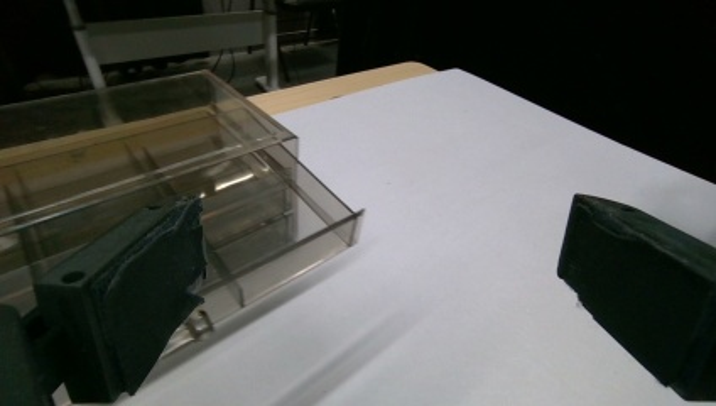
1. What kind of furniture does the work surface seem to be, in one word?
Table
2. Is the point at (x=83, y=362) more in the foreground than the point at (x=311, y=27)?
yes
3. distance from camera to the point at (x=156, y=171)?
198 millimeters
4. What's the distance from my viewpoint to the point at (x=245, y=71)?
2020 millimeters
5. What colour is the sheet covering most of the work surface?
White
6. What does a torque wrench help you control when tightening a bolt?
How tightly it's turned
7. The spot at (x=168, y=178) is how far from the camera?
199 millimeters
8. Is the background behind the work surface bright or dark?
Mostly dark
